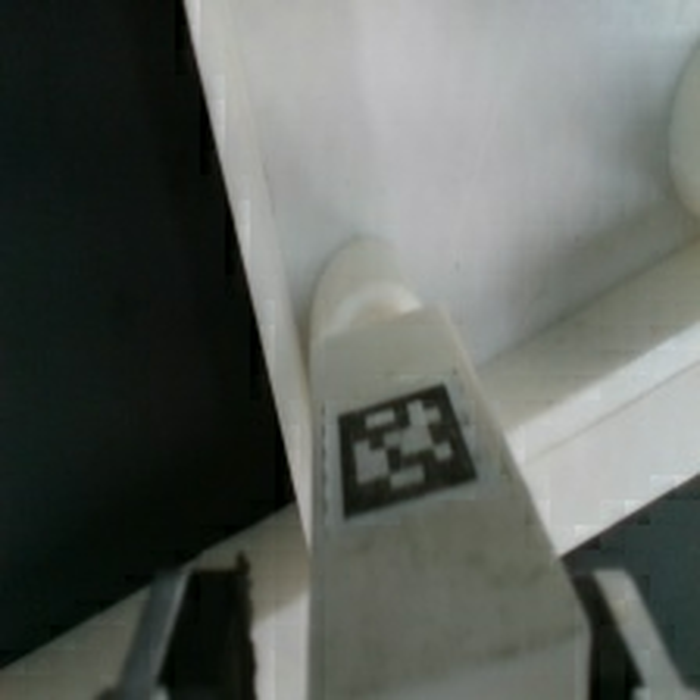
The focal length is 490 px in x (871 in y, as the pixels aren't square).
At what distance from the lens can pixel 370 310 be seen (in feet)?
0.40

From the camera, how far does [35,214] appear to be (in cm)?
13.4

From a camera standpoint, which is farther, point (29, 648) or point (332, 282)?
point (29, 648)

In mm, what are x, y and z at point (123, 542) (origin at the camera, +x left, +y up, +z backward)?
(73, -35, -155)

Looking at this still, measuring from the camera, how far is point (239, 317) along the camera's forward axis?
5.74 inches

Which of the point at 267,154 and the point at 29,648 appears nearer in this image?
the point at 267,154

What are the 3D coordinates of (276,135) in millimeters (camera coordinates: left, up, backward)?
(22, 32, -136)

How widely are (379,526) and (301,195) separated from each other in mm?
76

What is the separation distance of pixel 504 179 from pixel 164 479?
11.6 centimetres

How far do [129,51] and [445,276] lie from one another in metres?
0.09

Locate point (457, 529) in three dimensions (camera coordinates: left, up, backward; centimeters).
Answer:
(-1.6, -1.6, -7.6)

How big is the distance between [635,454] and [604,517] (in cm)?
1.3

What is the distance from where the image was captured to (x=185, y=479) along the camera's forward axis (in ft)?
0.51

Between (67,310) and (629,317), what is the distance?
0.16m

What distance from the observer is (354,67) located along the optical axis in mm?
135

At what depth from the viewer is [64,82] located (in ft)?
0.42

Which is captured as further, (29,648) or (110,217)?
(29,648)

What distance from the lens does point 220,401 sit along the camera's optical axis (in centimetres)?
15.0

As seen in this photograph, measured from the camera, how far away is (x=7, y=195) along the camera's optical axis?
13.2cm

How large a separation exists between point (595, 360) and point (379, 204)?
2.60 inches

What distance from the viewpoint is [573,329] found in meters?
0.15
